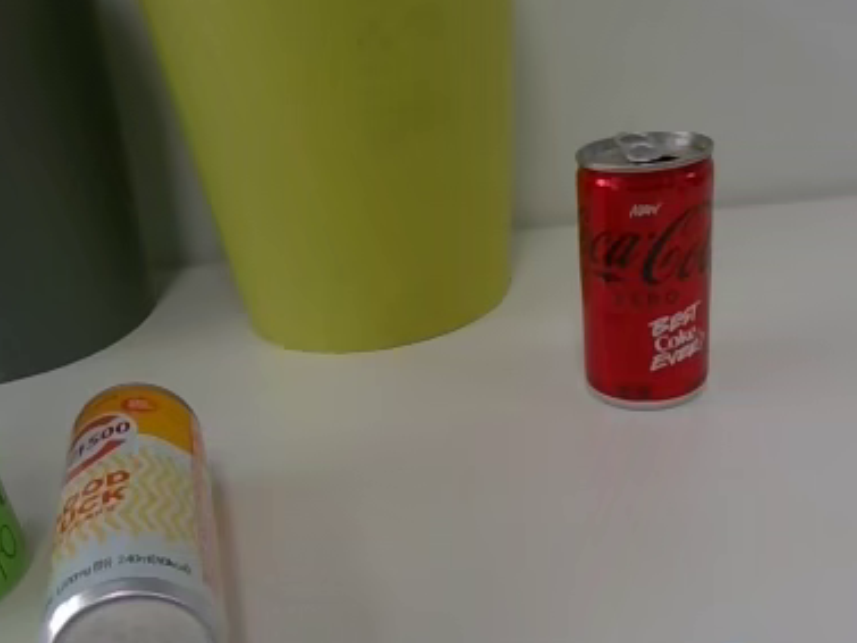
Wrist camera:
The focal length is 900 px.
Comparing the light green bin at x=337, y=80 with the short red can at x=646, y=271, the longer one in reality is the light green bin.
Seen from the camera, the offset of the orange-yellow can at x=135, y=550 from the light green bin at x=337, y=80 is 5cm left, 19cm down and 14cm back.
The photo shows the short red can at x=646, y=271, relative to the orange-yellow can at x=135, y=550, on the right.
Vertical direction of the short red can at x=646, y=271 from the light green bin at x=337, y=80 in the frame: down
